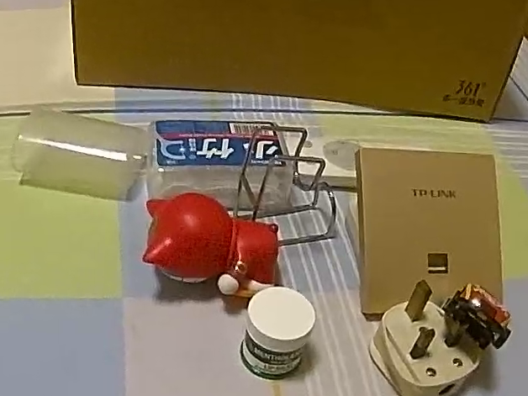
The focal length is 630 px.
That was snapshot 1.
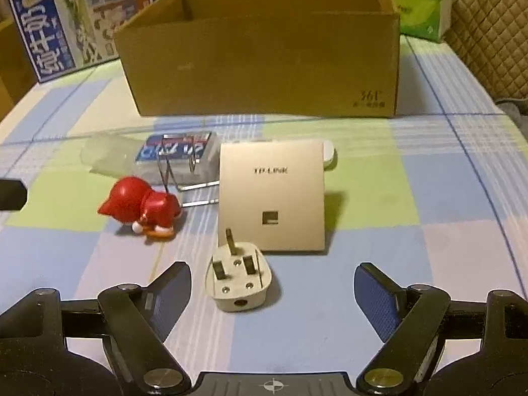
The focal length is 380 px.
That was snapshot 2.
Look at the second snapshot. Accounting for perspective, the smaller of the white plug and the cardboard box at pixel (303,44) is the white plug.
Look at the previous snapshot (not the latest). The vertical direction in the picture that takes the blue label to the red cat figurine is down.
